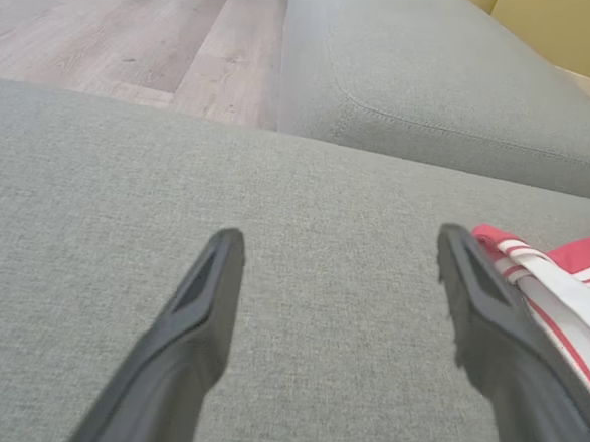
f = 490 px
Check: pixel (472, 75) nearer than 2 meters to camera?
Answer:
yes
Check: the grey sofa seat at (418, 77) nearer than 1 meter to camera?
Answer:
yes
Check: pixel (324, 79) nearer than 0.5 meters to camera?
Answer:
no
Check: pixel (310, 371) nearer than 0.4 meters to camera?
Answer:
yes
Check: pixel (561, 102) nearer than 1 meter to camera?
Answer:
yes
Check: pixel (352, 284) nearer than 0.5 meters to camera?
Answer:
yes
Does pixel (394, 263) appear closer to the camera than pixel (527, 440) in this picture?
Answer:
no
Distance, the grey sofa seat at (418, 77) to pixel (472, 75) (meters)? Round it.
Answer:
I'd say 0.11 meters.
